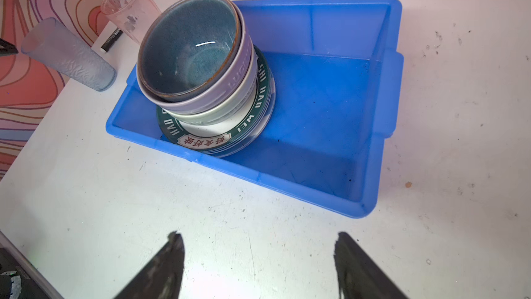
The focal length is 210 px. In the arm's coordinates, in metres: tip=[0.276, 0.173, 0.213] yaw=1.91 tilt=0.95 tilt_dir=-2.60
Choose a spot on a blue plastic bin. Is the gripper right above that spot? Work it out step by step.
Blue plastic bin: at (326, 42)
Spot straight below the gripper: (301, 237)
Error right in the picture ≈ 0.068 m
Error up in the picture ≈ 0.257 m
Picture right, in the arm's axes = (cos(yaw), sin(yaw)) = (cos(1.91), sin(1.91)) = (-0.333, 0.943)
Picture up, in the arm's axes = (-sin(yaw), cos(yaw)) = (-0.943, -0.333)
Move = error right · picture right + error up · picture up = 0.068 · (-0.333, 0.943) + 0.257 · (-0.943, -0.333) = (-0.265, -0.021) m
Goal = tip + move = (0.276, 0.173) + (-0.265, -0.021) = (0.011, 0.152) m
Distance to move = √((-0.265)² + (-0.021)²) = 0.266 m
Lined up (within 0.02 m)? 0.266 ≥ 0.02, so no
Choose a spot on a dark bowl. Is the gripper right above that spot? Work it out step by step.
Dark bowl: at (192, 39)
Spot straight below the gripper: (301, 237)
Error right in the picture ≈ -0.127 m
Error up in the picture ≈ 0.253 m
Picture right, in the arm's axes = (cos(yaw), sin(yaw)) = (cos(1.91), sin(1.91)) = (-0.333, 0.943)
Picture up, in the arm's axes = (-sin(yaw), cos(yaw)) = (-0.943, -0.333)
Move = error right · picture right + error up · picture up = -0.127 · (-0.333, 0.943) + 0.253 · (-0.943, -0.333) = (-0.196, -0.204) m
Goal = tip + move = (0.276, 0.173) + (-0.196, -0.204) = (0.080, -0.031) m
Distance to move = √((-0.196)² + (-0.204)²) = 0.283 m
Lined up (within 0.02 m)? 0.283 ≥ 0.02, so no
